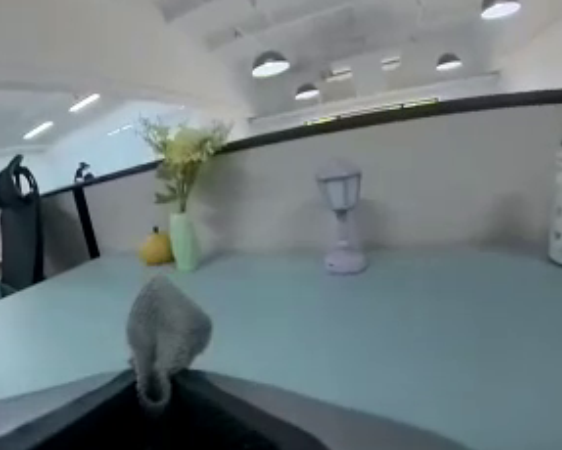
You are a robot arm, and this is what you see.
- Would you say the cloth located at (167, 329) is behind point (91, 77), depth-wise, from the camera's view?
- no
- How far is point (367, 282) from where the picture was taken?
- 0.47 m
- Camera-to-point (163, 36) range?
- 3.64 m
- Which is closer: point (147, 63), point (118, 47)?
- point (118, 47)
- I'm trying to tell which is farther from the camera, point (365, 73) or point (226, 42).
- point (365, 73)
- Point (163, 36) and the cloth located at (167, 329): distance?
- 4.79 m
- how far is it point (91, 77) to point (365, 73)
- 5.09 m
